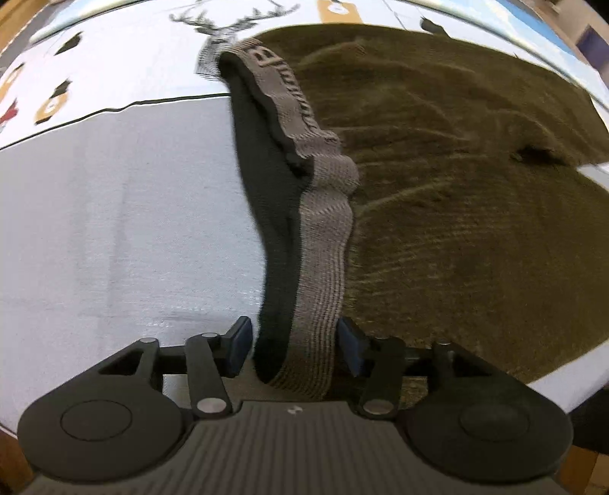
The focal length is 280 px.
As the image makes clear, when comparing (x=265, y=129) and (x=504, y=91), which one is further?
(x=504, y=91)

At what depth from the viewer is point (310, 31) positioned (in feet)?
0.780

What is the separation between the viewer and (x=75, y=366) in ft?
0.525

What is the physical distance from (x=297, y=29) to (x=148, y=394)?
0.331m

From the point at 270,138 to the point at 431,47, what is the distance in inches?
11.31

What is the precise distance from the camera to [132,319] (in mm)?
176

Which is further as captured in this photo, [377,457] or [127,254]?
[127,254]

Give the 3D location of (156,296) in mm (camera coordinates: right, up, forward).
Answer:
(-99, -29, 182)

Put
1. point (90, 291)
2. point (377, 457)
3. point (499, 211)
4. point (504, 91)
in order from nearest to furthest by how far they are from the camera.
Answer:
point (377, 457)
point (90, 291)
point (499, 211)
point (504, 91)

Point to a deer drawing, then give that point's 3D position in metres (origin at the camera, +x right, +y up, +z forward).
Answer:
[228, 30], at (-0.087, 0.284, 0.267)

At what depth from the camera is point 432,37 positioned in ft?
0.931

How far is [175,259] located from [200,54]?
241 millimetres

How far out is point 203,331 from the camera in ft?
0.585

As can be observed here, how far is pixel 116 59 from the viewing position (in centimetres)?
24.6

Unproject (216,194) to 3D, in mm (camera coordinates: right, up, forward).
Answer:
(-61, 46, 206)

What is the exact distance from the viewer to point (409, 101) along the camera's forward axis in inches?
8.97

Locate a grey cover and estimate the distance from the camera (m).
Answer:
(113, 228), 0.192 m

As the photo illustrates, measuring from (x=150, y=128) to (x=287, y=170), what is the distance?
5.64 inches

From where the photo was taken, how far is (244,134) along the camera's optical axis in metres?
0.213
